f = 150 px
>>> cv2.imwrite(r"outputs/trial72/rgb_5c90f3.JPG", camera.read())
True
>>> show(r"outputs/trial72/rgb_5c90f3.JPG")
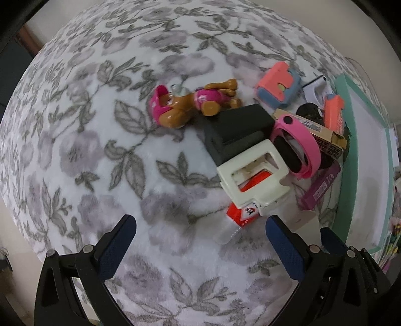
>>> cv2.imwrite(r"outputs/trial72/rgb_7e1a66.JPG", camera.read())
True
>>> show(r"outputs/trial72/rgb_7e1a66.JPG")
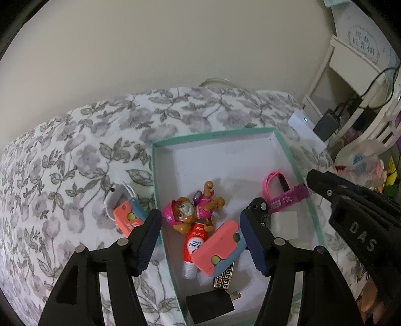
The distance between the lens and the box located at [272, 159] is 26.5 centimetres.
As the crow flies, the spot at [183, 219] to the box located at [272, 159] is 19.5 centimetres.
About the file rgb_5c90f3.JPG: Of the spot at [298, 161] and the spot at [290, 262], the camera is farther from the spot at [298, 161].
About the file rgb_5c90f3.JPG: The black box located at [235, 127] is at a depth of 11.5 centimetres.
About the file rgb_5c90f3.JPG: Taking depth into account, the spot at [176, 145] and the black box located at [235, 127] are 6.2 centimetres apart.
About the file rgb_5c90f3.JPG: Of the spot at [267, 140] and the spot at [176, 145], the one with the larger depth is the spot at [176, 145].
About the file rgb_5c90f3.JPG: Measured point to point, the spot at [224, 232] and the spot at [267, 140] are 9.5 centimetres apart.
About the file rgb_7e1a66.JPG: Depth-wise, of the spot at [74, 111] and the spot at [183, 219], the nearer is the spot at [183, 219].
